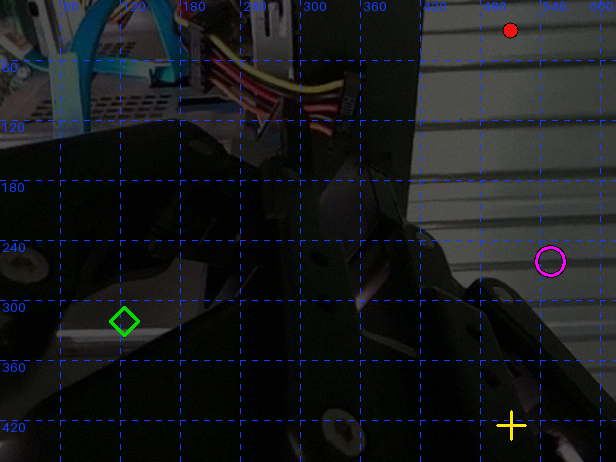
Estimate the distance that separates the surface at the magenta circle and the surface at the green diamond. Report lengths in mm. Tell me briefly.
I get 336 mm.
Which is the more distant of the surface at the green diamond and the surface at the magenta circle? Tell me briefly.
It's the surface at the magenta circle.
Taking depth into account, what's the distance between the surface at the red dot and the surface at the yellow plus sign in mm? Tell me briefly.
Looks like 315 mm.
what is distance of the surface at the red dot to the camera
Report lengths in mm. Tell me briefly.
Around 343 mm.
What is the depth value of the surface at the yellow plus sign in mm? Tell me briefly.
The surface at the yellow plus sign sits about 81 mm away.
